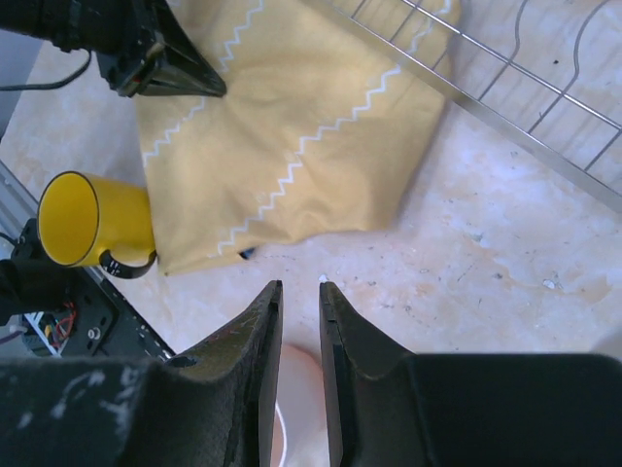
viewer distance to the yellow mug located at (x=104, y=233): 0.33 m.
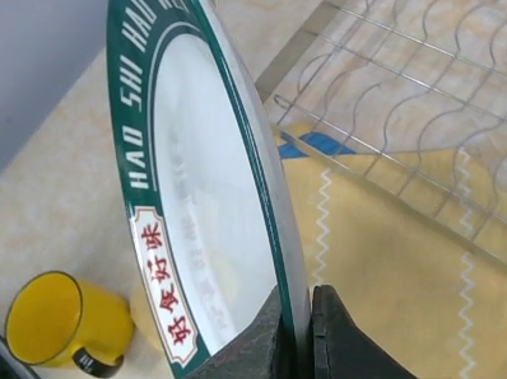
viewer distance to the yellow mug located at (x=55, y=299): 0.50 m.
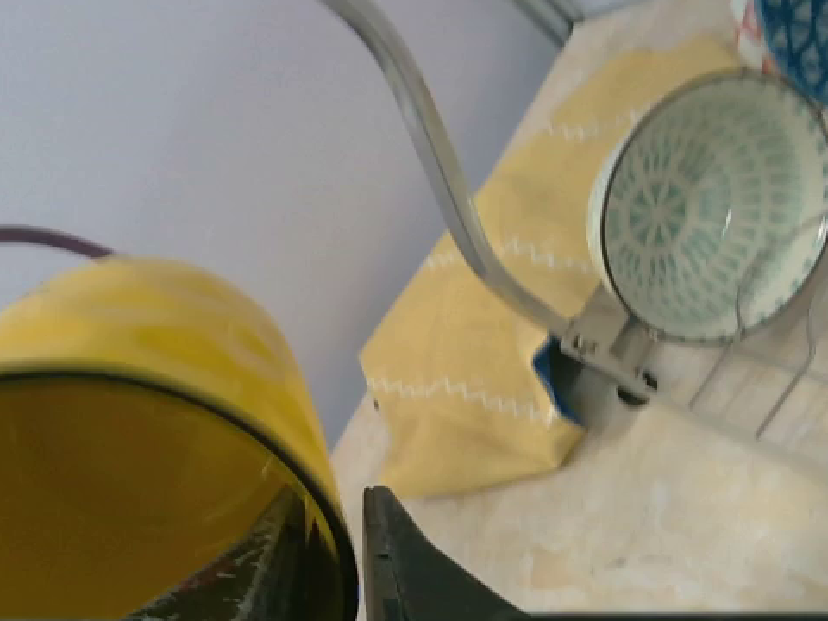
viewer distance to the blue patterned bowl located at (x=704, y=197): 0.32 m.
